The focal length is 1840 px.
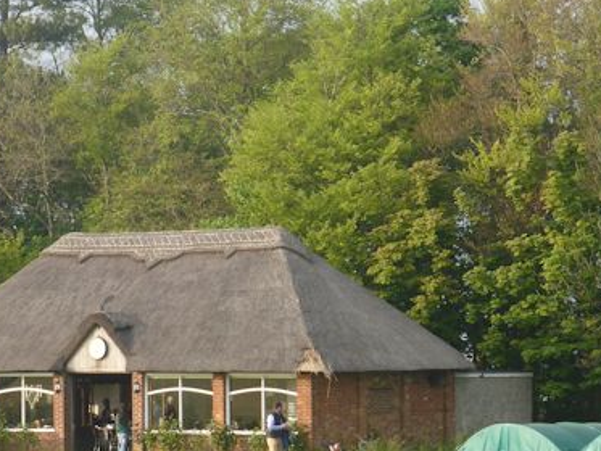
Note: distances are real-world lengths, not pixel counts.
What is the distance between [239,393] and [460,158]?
13.4 metres

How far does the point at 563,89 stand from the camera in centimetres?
5992

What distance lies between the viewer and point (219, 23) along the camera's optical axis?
76.1m

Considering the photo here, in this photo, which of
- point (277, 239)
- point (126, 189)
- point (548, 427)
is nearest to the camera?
point (548, 427)

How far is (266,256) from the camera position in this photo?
180 feet

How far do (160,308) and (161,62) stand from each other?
25257 millimetres

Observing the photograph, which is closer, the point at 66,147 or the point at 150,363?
the point at 150,363

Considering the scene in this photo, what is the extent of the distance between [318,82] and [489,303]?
33.7ft

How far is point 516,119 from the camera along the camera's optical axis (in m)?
58.3

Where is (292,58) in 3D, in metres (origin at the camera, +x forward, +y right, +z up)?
(75.59, -0.34, 6.81)

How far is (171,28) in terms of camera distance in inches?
3020

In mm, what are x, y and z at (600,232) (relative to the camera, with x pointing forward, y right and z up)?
(56883, 9133, -230)

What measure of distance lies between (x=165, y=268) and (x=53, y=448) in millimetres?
6808

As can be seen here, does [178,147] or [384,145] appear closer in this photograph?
[384,145]

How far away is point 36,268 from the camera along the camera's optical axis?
58505 mm

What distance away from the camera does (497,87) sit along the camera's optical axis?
60874 mm

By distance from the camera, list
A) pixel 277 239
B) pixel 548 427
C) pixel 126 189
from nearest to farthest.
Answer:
pixel 548 427, pixel 277 239, pixel 126 189

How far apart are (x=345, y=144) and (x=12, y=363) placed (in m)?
13.8

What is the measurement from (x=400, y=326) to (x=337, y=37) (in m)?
12.9

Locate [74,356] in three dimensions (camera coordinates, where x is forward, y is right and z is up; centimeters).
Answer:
(5316, -654, -381)

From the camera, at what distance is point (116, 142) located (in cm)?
7601

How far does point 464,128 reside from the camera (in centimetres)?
6071
